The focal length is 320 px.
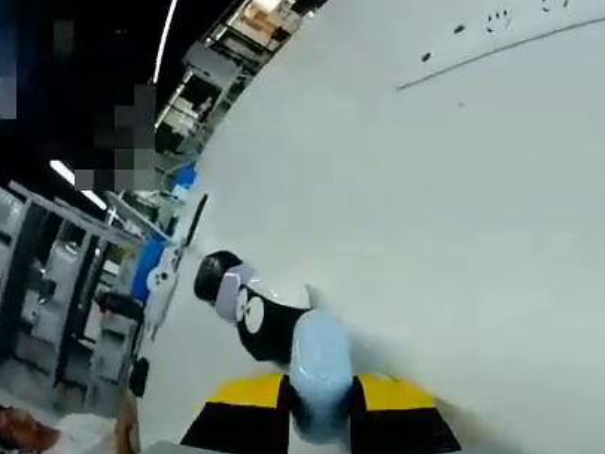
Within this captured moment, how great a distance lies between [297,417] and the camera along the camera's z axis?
9.7cm

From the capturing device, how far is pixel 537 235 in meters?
0.085

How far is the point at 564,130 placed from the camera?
0.086 m

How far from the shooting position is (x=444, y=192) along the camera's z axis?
0.431ft

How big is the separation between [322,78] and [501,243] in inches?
13.32

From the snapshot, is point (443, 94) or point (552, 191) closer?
point (552, 191)

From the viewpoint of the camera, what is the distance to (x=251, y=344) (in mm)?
171

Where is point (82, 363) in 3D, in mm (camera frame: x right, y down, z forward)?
(-2219, 1348, 2356)

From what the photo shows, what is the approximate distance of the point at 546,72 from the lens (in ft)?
0.324

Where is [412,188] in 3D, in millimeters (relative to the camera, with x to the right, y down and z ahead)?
(55, -20, 152)

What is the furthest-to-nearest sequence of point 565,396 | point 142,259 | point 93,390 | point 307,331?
point 93,390 > point 142,259 > point 307,331 > point 565,396

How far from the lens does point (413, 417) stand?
2.80 inches

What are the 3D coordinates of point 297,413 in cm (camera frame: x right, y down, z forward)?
(-0.3, 6.5, 9.6)

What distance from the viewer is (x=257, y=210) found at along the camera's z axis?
34.3 centimetres

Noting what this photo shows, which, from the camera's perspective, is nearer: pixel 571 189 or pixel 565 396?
pixel 565 396

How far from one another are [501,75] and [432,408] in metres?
0.154

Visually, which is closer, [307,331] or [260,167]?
[307,331]

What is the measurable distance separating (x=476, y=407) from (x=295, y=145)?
0.981ft

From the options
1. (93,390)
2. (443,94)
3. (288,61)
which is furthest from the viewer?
(93,390)

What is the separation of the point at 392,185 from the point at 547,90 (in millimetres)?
97

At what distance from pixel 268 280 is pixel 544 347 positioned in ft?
0.483

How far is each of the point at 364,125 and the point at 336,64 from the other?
0.180 meters

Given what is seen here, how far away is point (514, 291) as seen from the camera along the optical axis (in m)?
0.086
